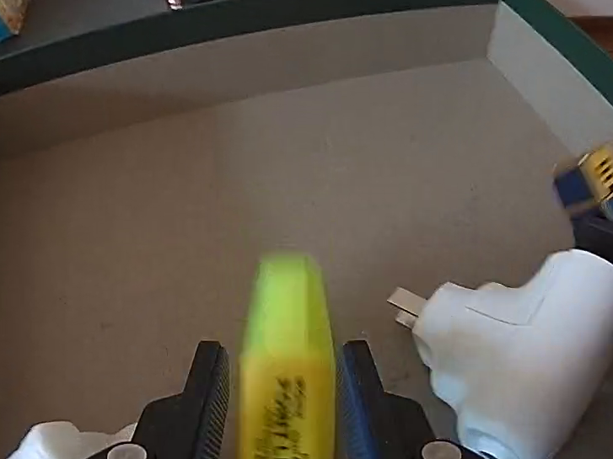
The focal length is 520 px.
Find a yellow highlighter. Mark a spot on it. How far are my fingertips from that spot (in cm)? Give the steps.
Where the fingertips would meet: pixel (275, 359), depth ≈ 13.1 cm
Yellow highlighter: pixel (287, 370), depth ≈ 9.9 cm
Ahead = object depth − fingertip depth = 9.9 − 13.1 = -3.2 cm
Right of the fingertips ≈ 0.2 cm
Down from the fingertips ≈ -0.6 cm
Straight-line distance = √(ahead² + right² + down²) = √((-3.2)² + 0.2² + (-0.6)²) = 3.3 cm
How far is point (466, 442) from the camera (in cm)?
12.1
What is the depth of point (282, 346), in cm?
10.3
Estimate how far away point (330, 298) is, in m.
0.18
